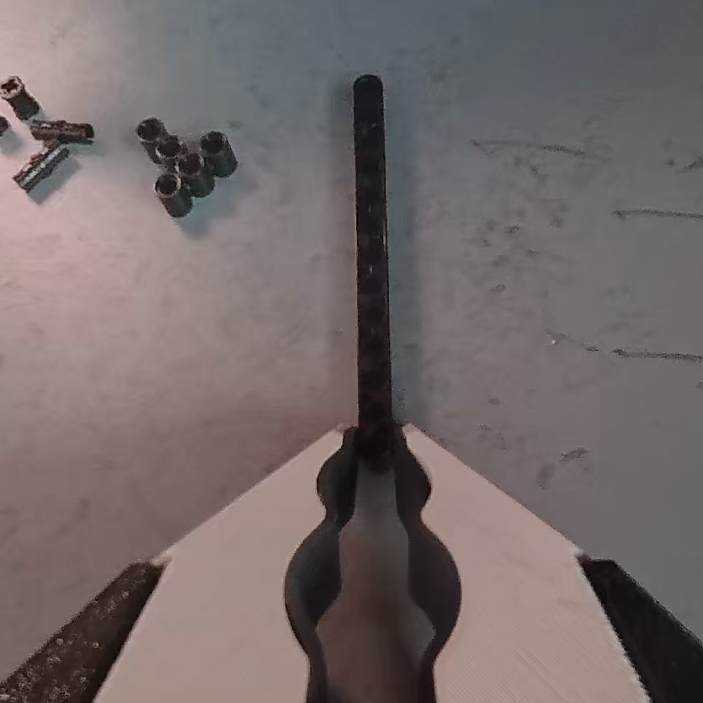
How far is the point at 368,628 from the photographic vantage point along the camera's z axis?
0.449 ft

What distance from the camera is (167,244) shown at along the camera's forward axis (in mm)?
190

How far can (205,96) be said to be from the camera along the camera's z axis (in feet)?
0.688

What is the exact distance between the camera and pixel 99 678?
0.240ft

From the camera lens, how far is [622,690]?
6.8 centimetres

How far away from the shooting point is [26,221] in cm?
19.9
